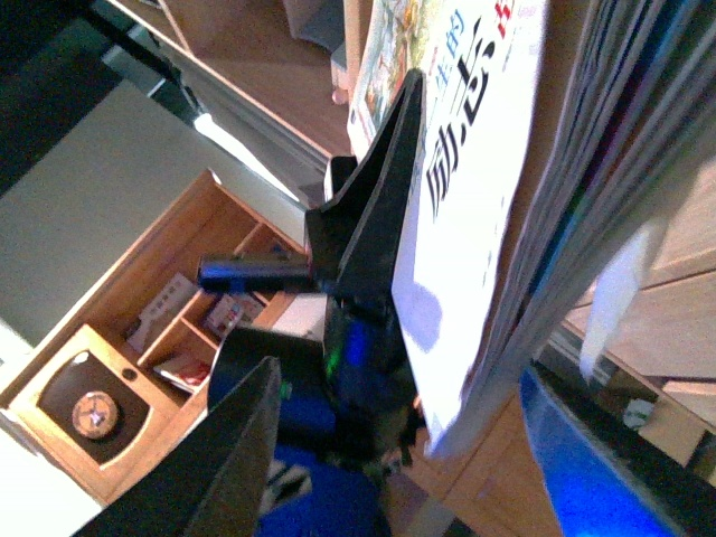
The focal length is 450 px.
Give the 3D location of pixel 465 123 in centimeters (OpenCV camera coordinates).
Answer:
(2.6, -3.6, 10.7)

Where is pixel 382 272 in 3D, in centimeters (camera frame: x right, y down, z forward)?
(0.9, 0.0, 17.0)

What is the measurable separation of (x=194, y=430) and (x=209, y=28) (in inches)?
30.15

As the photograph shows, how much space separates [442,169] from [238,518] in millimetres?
96

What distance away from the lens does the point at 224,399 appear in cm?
8.3

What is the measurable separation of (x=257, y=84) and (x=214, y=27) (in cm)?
11.6

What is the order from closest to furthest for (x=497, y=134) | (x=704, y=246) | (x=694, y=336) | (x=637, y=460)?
(x=637, y=460) < (x=497, y=134) < (x=704, y=246) < (x=694, y=336)

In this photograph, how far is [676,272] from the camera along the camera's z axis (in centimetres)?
36.0

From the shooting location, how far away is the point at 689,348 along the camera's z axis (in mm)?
446

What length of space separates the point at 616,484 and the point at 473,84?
0.281ft

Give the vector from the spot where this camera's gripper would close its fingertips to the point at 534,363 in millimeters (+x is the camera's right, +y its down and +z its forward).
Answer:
(29, -4, -7)

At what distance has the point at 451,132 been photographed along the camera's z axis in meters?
0.12

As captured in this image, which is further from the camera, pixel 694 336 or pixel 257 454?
pixel 694 336

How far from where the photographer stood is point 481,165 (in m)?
0.10

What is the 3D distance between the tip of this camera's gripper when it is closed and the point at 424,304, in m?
0.04

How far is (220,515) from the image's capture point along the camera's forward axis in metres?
0.07

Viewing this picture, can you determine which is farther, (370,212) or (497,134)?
(370,212)

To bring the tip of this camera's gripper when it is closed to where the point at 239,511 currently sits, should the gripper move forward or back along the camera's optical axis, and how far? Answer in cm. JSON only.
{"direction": "back", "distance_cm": 2.0}

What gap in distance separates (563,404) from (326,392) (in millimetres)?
163

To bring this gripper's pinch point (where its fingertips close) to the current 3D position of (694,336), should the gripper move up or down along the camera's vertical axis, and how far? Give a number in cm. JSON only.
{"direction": "down", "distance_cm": 3.7}

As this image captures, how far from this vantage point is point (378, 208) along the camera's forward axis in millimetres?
155

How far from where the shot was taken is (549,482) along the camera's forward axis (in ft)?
0.29

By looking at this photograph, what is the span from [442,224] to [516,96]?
4.5cm

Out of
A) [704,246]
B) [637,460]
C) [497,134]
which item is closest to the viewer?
[637,460]

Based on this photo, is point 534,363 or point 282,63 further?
point 282,63

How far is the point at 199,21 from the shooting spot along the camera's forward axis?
0.67 metres

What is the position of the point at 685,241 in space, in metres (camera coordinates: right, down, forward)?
(0.257, -0.025, 0.345)
